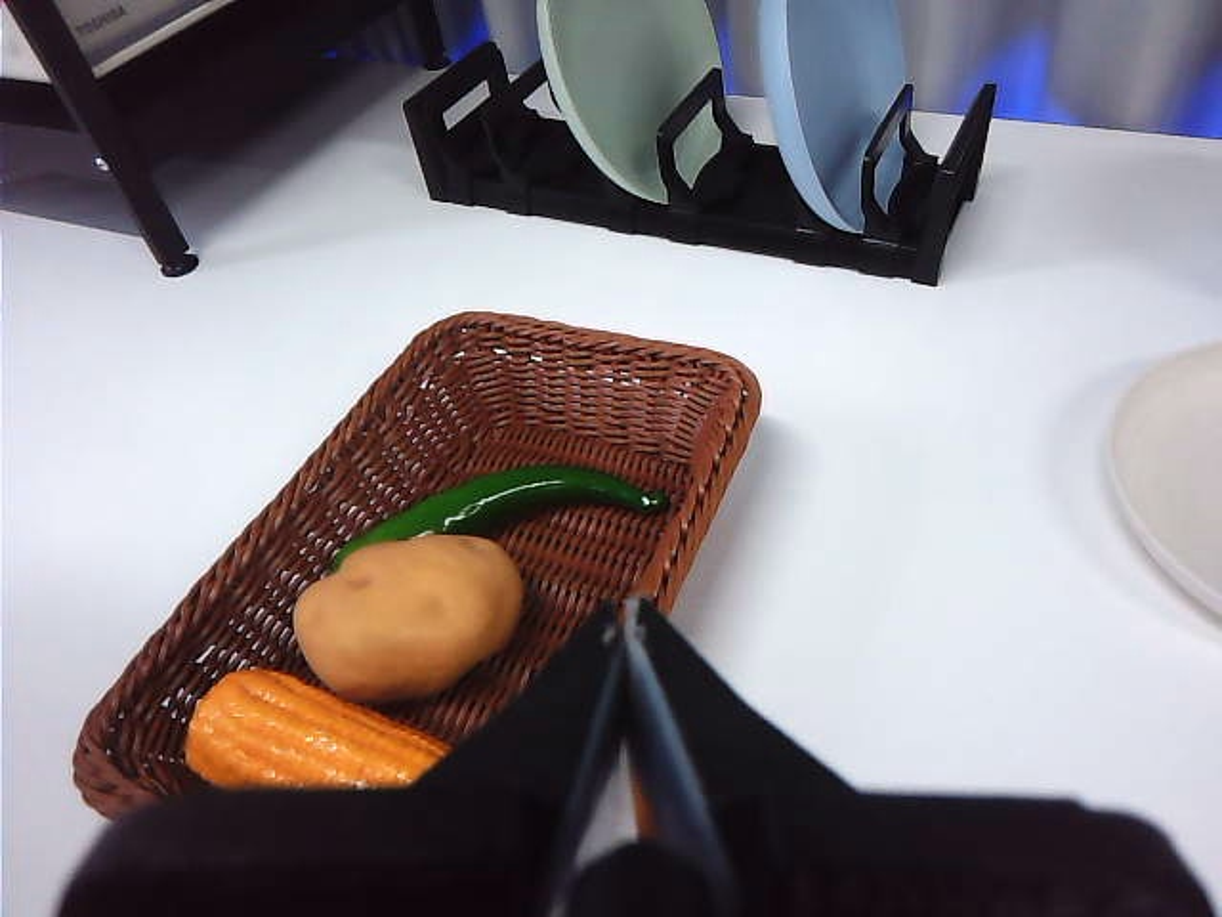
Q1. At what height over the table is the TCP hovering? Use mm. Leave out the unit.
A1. 244

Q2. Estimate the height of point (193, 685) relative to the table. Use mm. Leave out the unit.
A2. 49

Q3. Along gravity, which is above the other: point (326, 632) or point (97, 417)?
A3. point (326, 632)

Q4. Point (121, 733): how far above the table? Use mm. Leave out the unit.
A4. 62

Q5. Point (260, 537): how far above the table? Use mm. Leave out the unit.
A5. 65

